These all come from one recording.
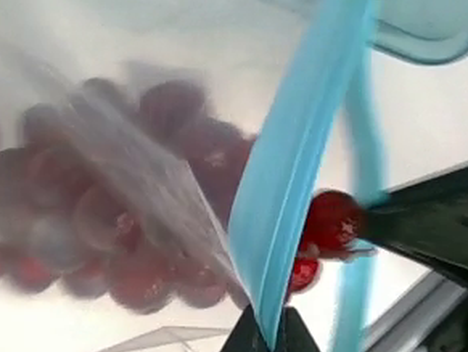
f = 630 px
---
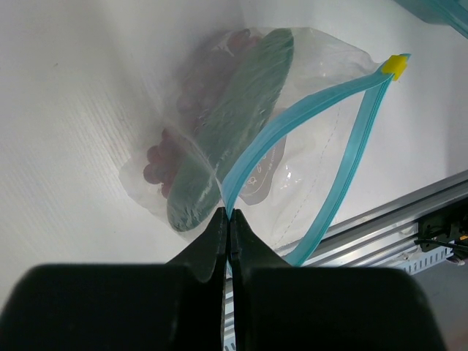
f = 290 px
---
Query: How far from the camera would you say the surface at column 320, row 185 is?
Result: 398mm
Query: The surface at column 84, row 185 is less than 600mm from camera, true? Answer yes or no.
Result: yes
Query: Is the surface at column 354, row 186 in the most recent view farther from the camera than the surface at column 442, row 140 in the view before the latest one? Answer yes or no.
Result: no
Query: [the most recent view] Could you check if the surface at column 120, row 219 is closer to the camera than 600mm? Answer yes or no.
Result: yes
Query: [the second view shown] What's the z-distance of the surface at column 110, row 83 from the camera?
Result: 276mm
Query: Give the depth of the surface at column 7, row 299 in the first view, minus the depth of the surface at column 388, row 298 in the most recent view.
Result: 293mm
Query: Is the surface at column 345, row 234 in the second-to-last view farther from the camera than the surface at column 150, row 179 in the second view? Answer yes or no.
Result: no
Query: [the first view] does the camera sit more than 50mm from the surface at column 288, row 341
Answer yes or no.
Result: yes
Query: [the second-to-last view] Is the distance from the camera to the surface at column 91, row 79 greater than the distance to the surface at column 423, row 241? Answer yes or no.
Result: yes
